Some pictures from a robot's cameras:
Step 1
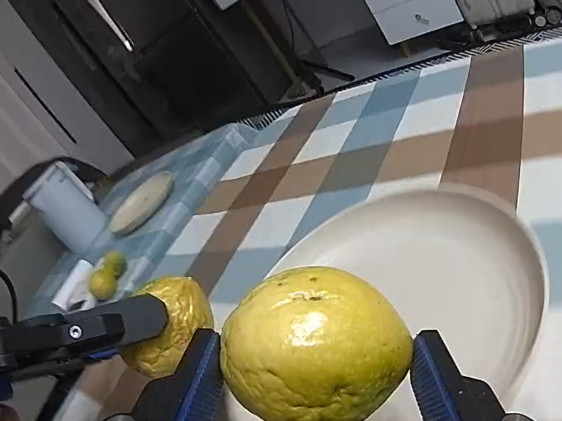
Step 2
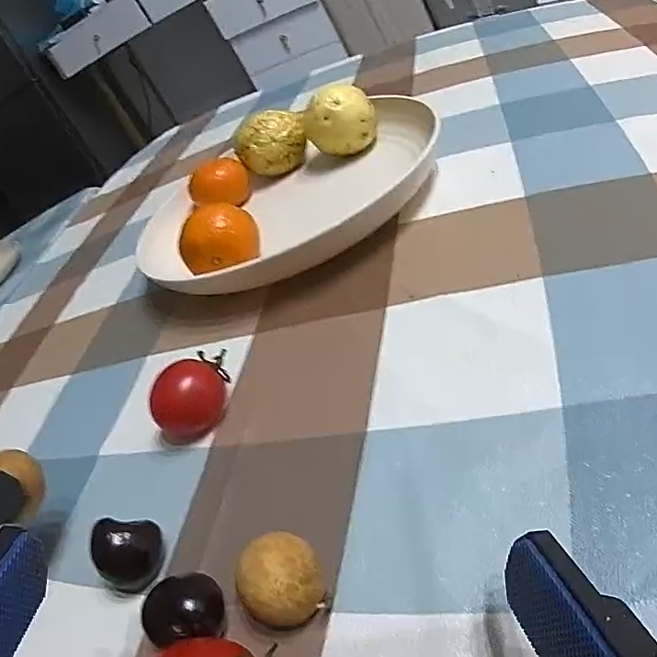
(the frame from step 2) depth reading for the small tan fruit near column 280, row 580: 14.2cm.
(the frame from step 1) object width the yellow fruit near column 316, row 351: 4.6cm.
